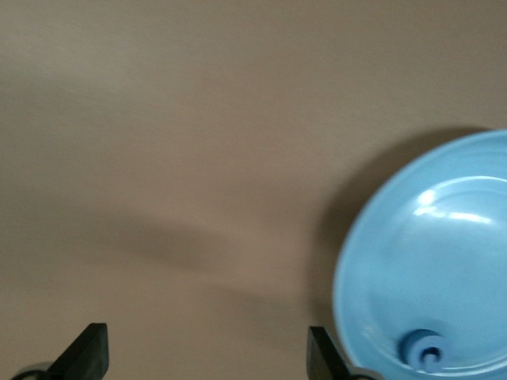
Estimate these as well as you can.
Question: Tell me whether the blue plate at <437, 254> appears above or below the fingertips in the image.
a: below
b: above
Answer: b

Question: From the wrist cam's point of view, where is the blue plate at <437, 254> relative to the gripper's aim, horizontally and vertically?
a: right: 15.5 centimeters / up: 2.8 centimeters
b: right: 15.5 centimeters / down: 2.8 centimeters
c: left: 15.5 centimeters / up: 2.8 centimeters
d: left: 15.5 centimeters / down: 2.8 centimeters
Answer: a

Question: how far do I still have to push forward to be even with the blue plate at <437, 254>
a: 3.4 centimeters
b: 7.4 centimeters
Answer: b

